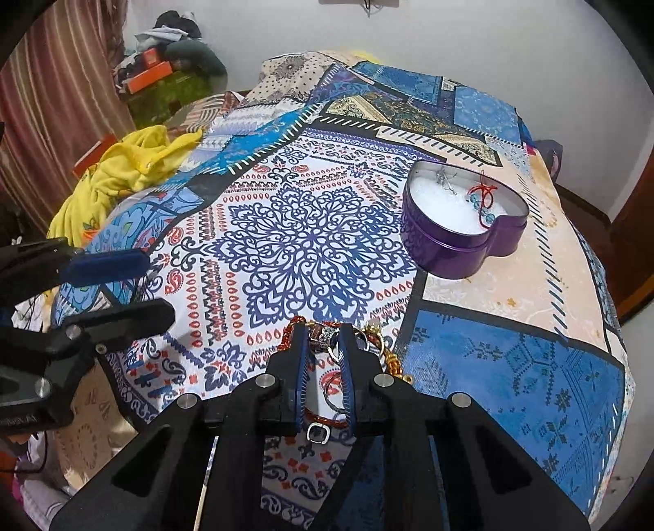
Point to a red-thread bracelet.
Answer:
[485, 201]

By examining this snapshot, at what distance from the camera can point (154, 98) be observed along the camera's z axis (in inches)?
39.87

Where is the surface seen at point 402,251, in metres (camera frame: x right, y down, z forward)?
(0.056, -0.013, 0.162)

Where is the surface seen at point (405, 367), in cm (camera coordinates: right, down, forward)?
(4.3, 4.8, 11.3)

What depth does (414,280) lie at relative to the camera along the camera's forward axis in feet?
0.478

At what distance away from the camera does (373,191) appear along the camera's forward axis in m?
0.212

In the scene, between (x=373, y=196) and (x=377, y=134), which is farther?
(x=377, y=134)

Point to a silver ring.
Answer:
[332,393]

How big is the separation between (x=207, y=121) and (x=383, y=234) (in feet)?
3.174

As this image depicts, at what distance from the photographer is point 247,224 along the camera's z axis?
18.1 centimetres

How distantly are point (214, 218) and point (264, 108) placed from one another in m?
0.451

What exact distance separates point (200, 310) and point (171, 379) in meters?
0.041

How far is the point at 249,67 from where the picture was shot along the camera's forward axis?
1.183 meters

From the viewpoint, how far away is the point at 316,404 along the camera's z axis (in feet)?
0.348

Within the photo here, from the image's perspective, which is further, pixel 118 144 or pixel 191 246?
pixel 118 144

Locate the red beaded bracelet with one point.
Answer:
(328, 419)

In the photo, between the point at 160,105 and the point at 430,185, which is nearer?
the point at 430,185

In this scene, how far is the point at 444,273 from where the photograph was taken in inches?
5.55

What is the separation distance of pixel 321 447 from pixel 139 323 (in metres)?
0.095

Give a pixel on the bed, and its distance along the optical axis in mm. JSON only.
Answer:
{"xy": [511, 368], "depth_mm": 96}

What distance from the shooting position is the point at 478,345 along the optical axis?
110 millimetres
